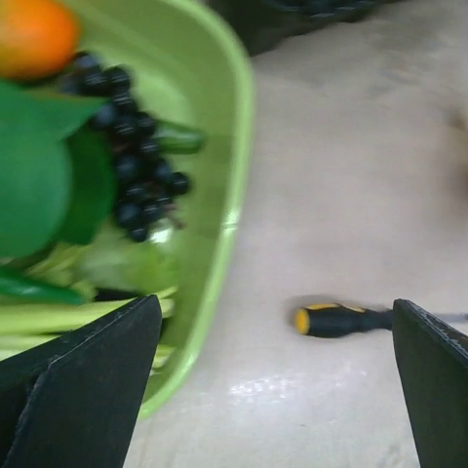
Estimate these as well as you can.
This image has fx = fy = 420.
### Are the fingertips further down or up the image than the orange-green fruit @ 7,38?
In the image, the fingertips appear further down.

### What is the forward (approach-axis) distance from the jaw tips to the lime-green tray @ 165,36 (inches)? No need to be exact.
Estimated 9 in.

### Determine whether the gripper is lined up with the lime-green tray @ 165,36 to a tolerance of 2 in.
Nope

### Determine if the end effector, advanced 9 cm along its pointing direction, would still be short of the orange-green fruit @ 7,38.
Yep

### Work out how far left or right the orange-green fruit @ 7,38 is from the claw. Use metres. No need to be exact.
That's 0.17 m left.

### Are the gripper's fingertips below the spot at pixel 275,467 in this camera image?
Nope.

